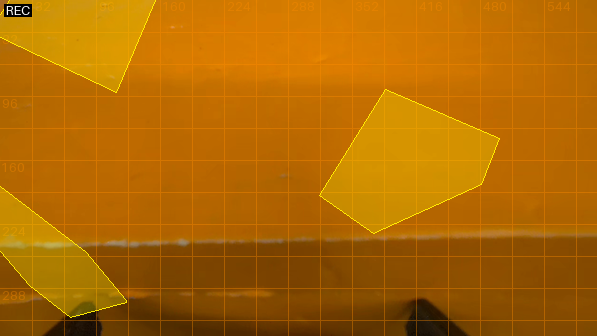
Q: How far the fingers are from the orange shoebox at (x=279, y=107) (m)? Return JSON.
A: {"answer_m": 0.059}
